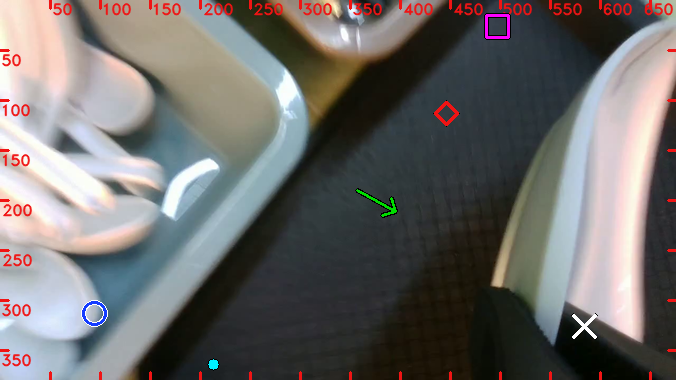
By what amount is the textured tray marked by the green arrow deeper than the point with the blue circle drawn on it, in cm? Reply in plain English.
Approximately 5.5cm.
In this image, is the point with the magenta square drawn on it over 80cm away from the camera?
No.
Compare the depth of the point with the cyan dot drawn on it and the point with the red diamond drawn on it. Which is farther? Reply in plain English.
The point with the red diamond drawn on it is deeper.
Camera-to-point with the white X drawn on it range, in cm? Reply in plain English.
Depth: 9.4cm.
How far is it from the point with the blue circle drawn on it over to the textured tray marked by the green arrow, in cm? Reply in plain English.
Roughly 17.5cm.
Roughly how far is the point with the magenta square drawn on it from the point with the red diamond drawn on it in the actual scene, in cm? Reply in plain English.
It comes to 7.3cm.
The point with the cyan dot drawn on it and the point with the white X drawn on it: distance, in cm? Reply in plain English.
Roughly 22.1cm.
